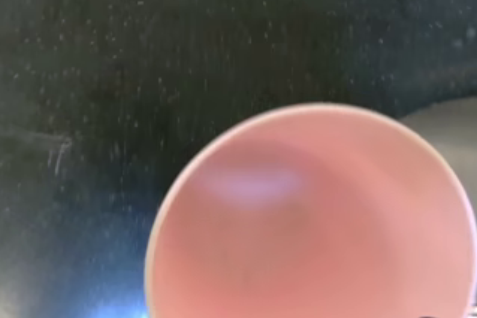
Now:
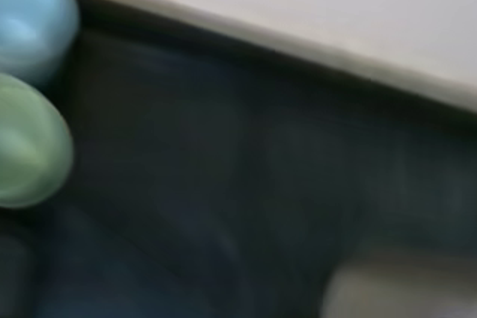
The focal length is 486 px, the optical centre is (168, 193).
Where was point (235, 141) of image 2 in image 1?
out of view
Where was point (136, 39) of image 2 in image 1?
out of view
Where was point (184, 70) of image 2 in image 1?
out of view
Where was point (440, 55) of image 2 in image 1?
out of view
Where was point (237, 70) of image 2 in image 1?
out of view
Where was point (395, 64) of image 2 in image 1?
out of view
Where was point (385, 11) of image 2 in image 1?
out of view
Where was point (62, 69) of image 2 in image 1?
out of view
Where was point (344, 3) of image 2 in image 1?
out of view
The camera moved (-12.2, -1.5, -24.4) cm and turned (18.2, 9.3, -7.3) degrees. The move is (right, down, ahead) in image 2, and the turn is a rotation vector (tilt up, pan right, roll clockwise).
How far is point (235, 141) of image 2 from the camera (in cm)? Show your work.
In image 1: out of view, so can't triangulate
Estimated depth ≈ 43.6 cm
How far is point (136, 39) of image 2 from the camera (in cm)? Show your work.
In image 1: out of view, so can't triangulate
Estimated depth ≈ 40.8 cm
